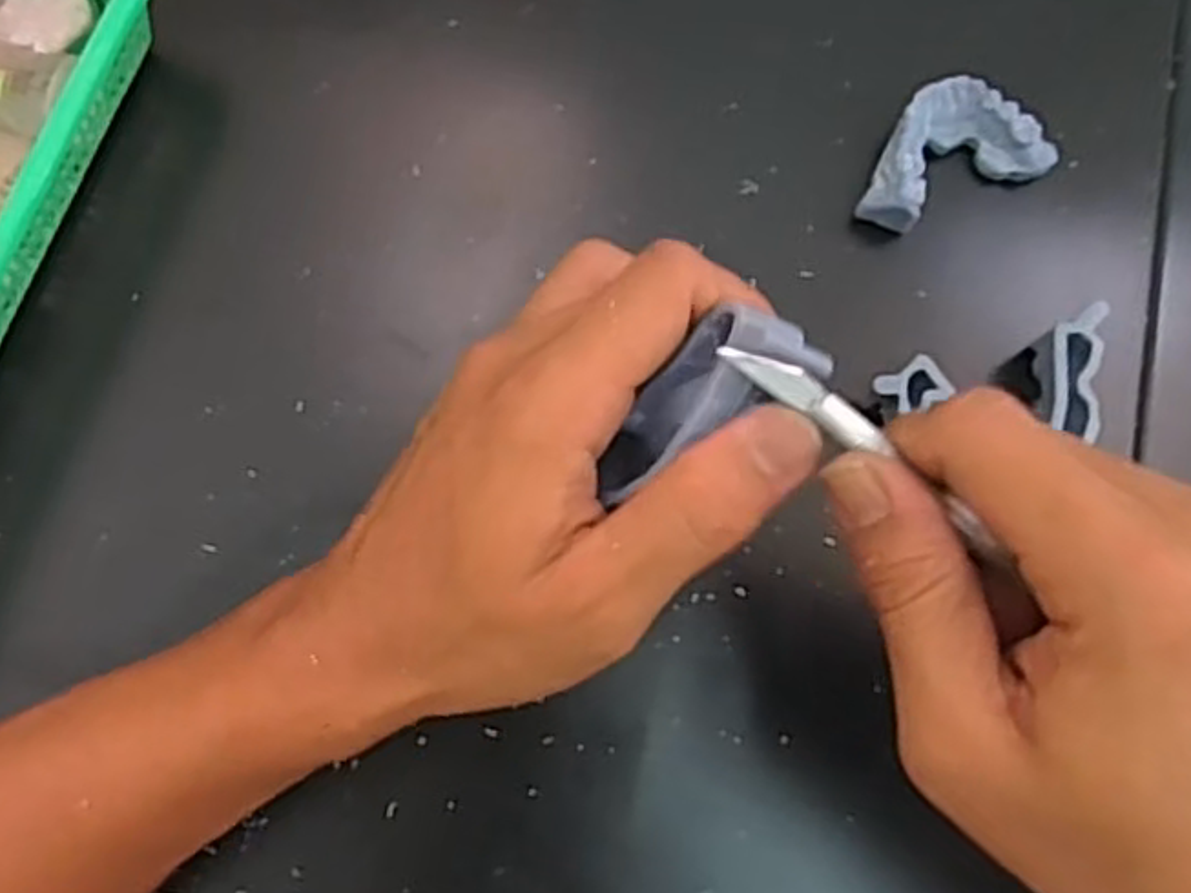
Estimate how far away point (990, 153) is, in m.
0.391
